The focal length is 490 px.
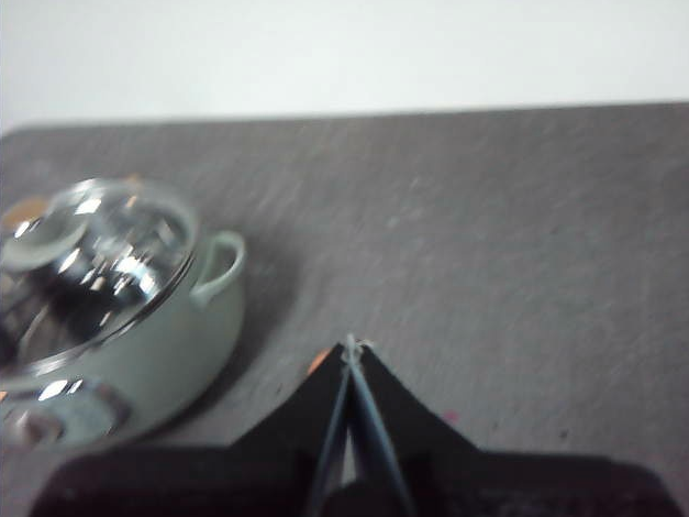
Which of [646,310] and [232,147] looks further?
[232,147]

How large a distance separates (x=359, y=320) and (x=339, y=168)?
27.5 centimetres

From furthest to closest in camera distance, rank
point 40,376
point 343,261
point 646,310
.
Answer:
point 343,261 → point 646,310 → point 40,376

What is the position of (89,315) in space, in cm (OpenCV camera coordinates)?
(-25.4, 5.7, 50.3)

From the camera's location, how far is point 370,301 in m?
0.518

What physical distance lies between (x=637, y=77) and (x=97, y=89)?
0.870m

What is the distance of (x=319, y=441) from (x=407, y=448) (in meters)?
0.014

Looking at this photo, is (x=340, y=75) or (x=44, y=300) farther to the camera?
(x=340, y=75)

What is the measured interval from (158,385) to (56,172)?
23.09 inches

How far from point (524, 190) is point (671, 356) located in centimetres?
25.4

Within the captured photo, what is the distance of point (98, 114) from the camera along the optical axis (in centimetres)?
93.7

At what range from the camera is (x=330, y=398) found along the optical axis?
97 millimetres

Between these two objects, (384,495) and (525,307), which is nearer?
(384,495)

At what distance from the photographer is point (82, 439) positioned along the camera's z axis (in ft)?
1.284

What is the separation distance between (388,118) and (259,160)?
0.212 meters

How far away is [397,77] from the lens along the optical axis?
0.746 meters

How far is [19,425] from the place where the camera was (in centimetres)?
36.9

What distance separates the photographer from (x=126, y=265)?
1.662ft

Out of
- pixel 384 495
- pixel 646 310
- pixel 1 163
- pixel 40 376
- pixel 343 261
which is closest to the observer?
pixel 384 495

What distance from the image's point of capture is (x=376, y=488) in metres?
0.090

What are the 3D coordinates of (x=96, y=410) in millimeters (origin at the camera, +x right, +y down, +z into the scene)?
(-185, 114, 377)

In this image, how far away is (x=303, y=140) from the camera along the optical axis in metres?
0.773

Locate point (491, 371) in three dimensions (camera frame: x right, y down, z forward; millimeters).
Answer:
(130, 100, 436)
